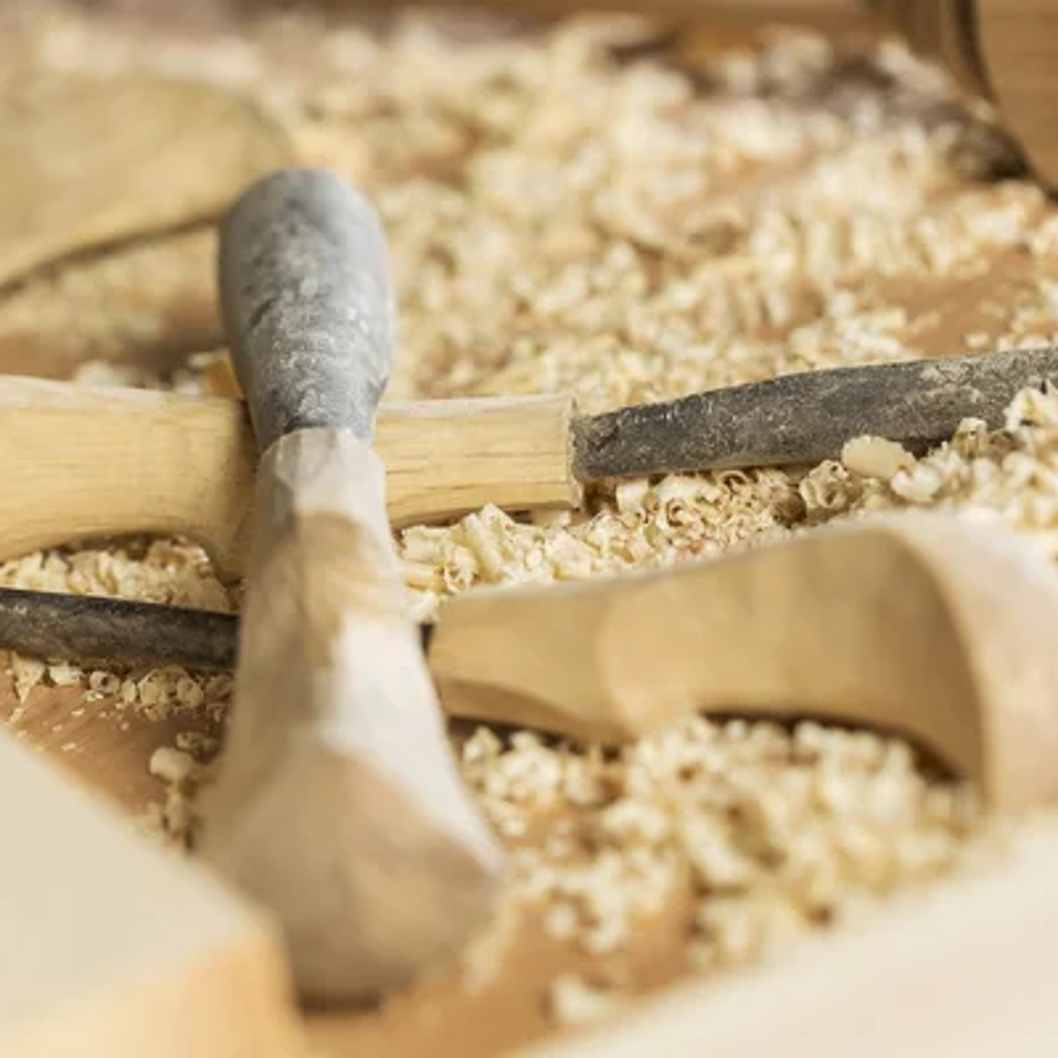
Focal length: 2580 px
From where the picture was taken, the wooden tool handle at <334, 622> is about 0.40 m away.
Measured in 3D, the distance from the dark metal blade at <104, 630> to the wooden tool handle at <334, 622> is 0.08 m.
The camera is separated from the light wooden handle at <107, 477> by 0.49 m.
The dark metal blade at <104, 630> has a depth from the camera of 0.46 m.
